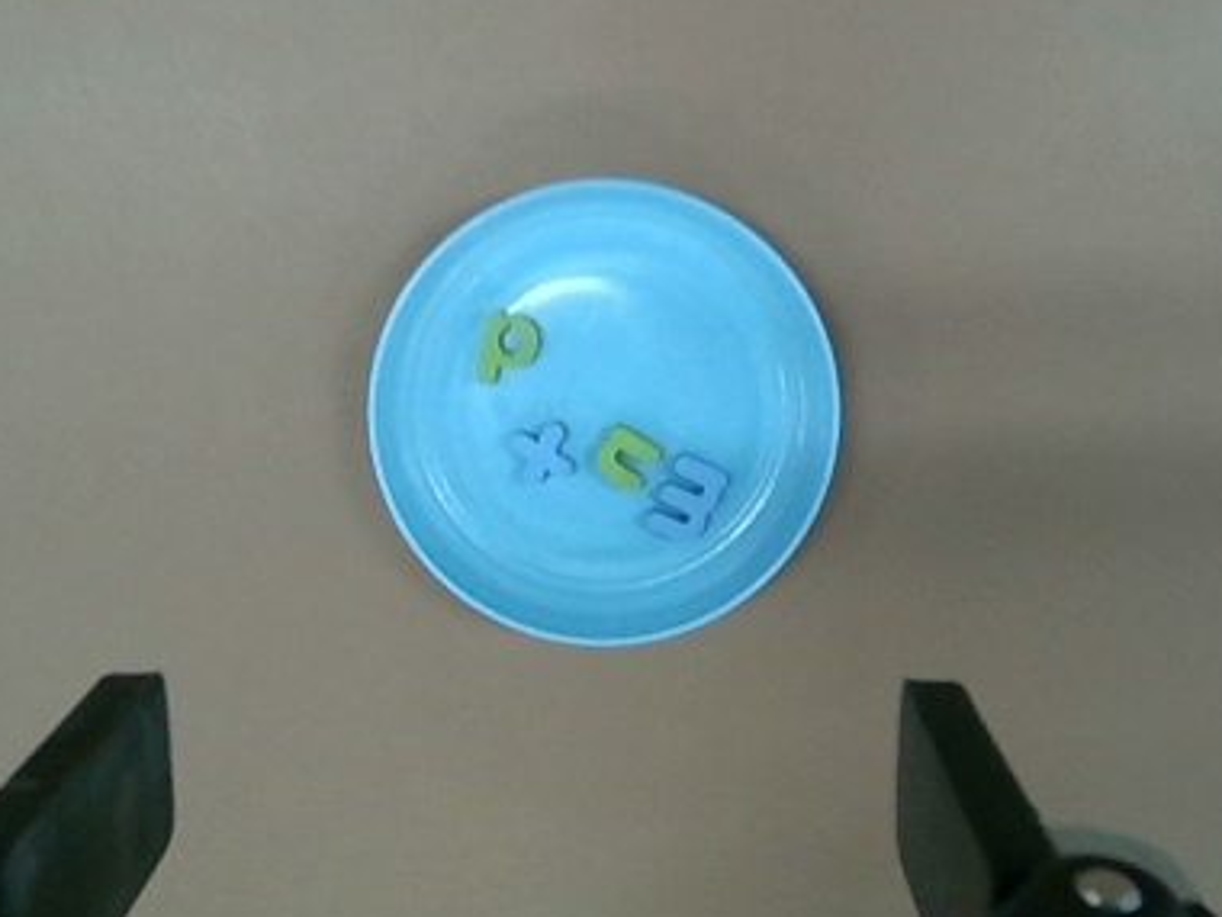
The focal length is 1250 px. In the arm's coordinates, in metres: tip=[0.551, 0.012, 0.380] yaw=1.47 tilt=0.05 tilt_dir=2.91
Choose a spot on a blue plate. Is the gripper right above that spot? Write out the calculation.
Blue plate: at (606, 371)
Going straight down, the gripper lands at: (584, 390)
Gap right in the image ≈ 0.009 m
Gap up in the image ≈ 0.008 m
Image right, in the arm's axes = (cos(yaw), sin(yaw)) = (cos(1.47), sin(1.47)) = (0.101, 0.995)
Image up, in the arm's axes = (-sin(yaw), cos(yaw)) = (-0.995, 0.101)
Move = gap right * image right + gap up * image up = 0.009 * (0.101, 0.995) + 0.008 * (-0.995, 0.101) = (-0.007, 0.010) m
Target = tip + move = (0.551, 0.012) + (-0.007, 0.010) = (0.544, 0.022) m
Length of the move = sqrt((-0.007)^2 + 0.010^2) = 0.012 m
Lined up (within 0.02 m)? 0.012 < 0.02, so yes
